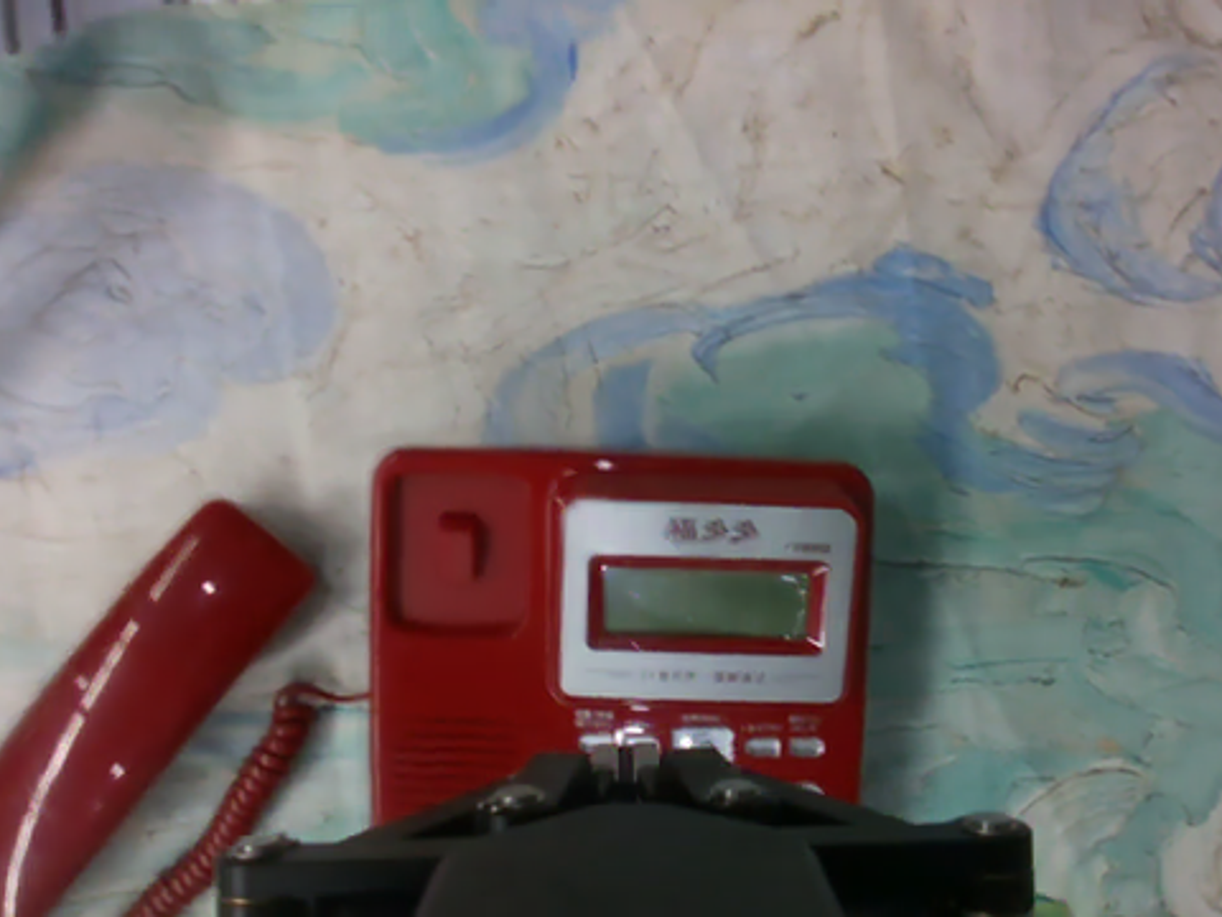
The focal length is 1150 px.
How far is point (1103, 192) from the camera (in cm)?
41.5
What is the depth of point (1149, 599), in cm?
41.9
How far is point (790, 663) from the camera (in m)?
0.36
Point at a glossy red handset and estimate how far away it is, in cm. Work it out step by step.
Location: (184, 632)
Opposite edges: (42, 694), (149, 781)
Apparent size = √((149 − 42)² + (781 − 694)²) = 138 px
Actual size ≈ 4.4 cm
Distance = focal length × actual size / apparent size = 1150 × 4.4 / 138 = 36.7 cm
